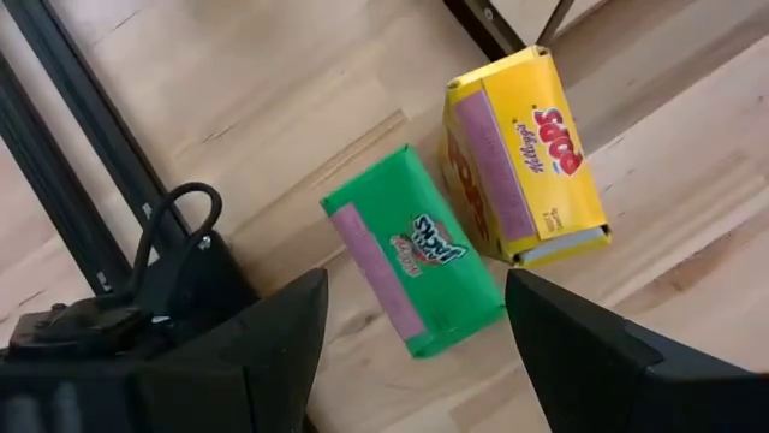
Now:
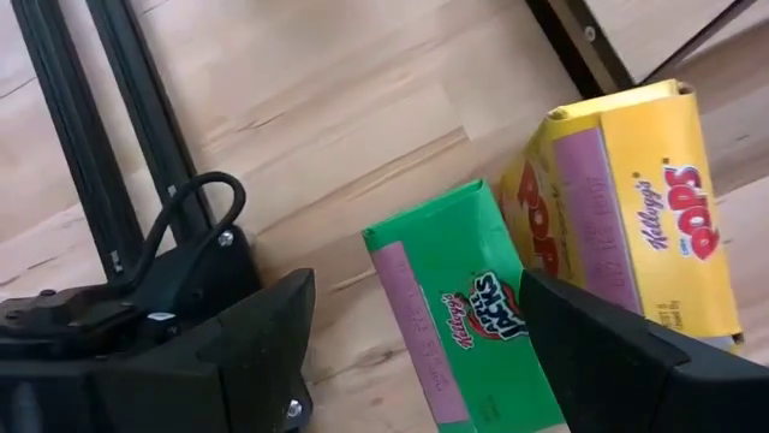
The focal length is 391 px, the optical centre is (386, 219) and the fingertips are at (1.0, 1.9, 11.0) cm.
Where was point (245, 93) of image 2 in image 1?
[200, 107]
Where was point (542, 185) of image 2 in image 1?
[460, 145]
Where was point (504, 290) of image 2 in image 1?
[436, 226]
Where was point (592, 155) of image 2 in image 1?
[482, 111]
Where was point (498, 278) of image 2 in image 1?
[431, 218]
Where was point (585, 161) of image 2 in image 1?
[478, 117]
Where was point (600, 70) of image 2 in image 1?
[504, 43]
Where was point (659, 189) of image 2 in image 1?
[532, 128]
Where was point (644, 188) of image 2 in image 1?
[522, 129]
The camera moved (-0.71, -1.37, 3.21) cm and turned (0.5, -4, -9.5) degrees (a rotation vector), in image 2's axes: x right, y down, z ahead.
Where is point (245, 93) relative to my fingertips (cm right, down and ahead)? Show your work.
Same point in image 1: (200, 107)
Lens distortion: small
Without the rotation = (200, 107) rotated by (-0.5, 4, 9.5) degrees = (253, 88)
Disparity in x = 253 - 245 = 8 px, too small to triangulate
Depth ~ 26.8 cm
Right of the camera = (x - centre x) * depth / focal length = (245 - 386) * 26.8 / 391 = -9.7 cm
Down from the camera = (y - centre y) * depth / focal length = (93 - 219) * 26.8 / 391 = -8.6 cm
Offset = (right, down, depth) - fingertips = (-9.7, -8.6, 26.8) - (1.0, 1.9, 11.0) = (-10.7, -10.5, 15.8) cm
Is that point where the fingertips would close? no
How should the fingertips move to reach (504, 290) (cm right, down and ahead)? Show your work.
Same point in image 1: (436, 226)
Lens distortion: small
Without the rotation = (436, 226) rotated by (-0.5, 4, 9.5) degrees = (462, 240)
Disparity in y = 240 - 290 = -50 px
Pixels from centre = 240 - 219 = 21 px
Depth = (focal length * move down - pixels from centre * move ahead) / disparity = (391 * (-1.37) - 21 * 3.21) / (-50) = (-535.67 - 67.41) / (-50) = -603.08 / (-50) = 12.1 cm
Right of the camera = (x - centre x) * depth / focal length = (504 - 386) * 12.1 / 391 = 3.7 cm
Down from the camera = (y - centre y) * depth / focal length = (290 - 219) * 12.1 / 391 = 2.2 cm
Offset = (right, down, depth) - fingertips = (3.7, 2.2, 12.1) - (1.0, 1.9, 11.0) = (2.7, 0.3, 1.1) cm
Is that point where the fingertips would close? maybe
